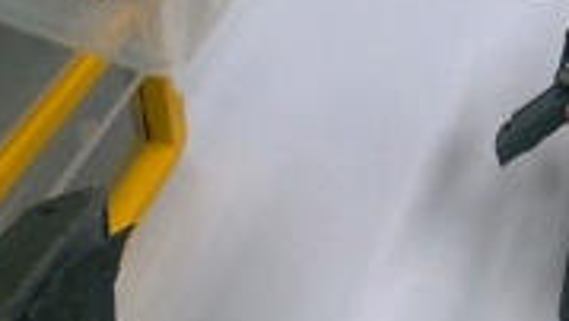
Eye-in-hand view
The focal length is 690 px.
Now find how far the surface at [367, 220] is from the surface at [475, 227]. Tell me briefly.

Roughly 5.9 cm.

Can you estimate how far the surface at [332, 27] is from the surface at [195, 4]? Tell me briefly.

Estimated: 33.8 cm.

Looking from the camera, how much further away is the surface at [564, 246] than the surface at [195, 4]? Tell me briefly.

My estimate is 23.2 cm.

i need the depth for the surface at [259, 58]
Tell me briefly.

44.9 cm, roughly.

